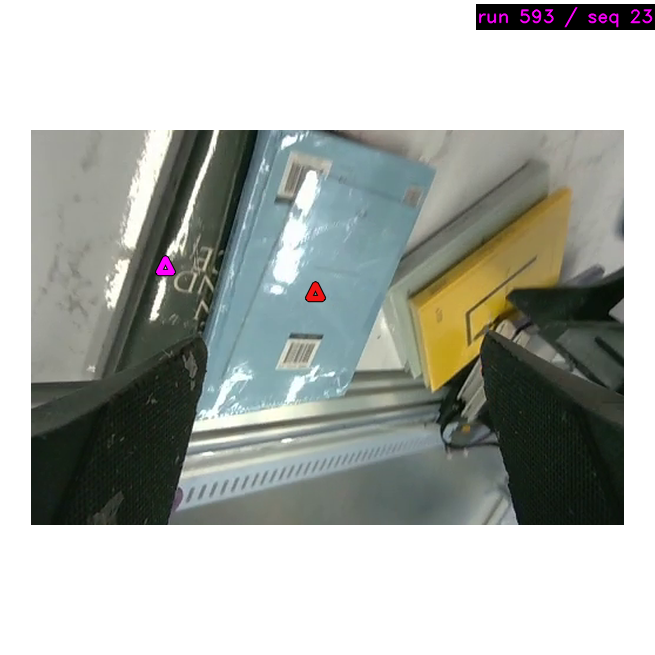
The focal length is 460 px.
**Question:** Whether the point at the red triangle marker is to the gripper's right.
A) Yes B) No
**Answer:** B)

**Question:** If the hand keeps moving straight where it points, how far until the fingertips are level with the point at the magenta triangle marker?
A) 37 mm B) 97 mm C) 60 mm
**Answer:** B)

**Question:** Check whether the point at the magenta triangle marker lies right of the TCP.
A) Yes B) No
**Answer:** B)

